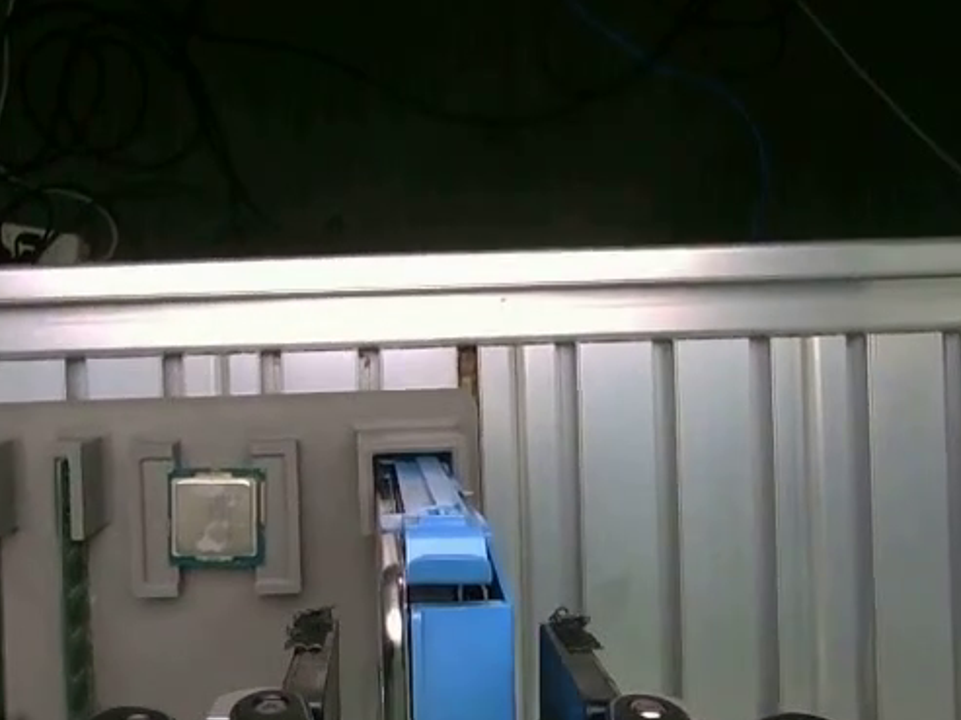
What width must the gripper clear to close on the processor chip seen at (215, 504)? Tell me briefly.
Edge to edge, the processor chip seen at (215, 504) spans 3.5 centimeters.
